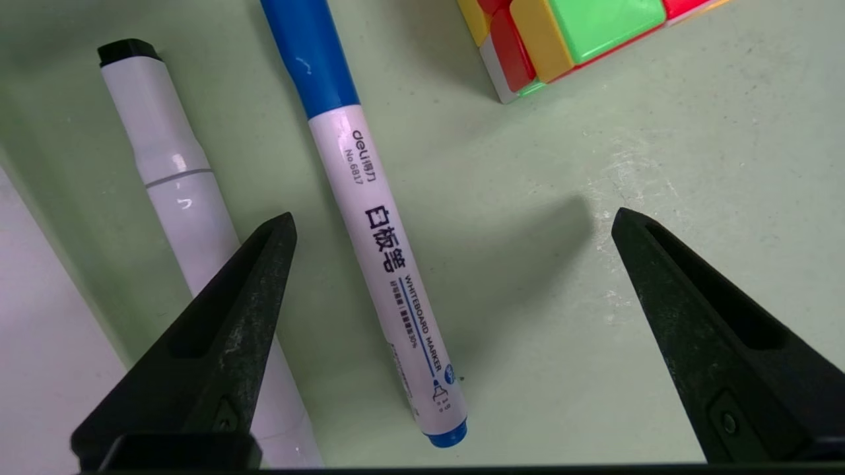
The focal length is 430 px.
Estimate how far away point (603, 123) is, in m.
0.133
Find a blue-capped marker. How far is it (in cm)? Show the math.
Pixel: (370, 231)
Endpoints: (346, 226), (397, 208)
Size in the image = √((397 - 346)² + (226 - 208)²) = 54 px
Real size ≈ 1.5 cm
Distance from the camera = focal length × real size / size in the image = 430 × 1.5 / 54 = 11.9 cm
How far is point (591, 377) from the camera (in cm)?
14.8
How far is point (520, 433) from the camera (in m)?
0.150
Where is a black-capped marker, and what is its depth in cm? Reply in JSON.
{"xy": [175, 178], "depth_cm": 11.5}
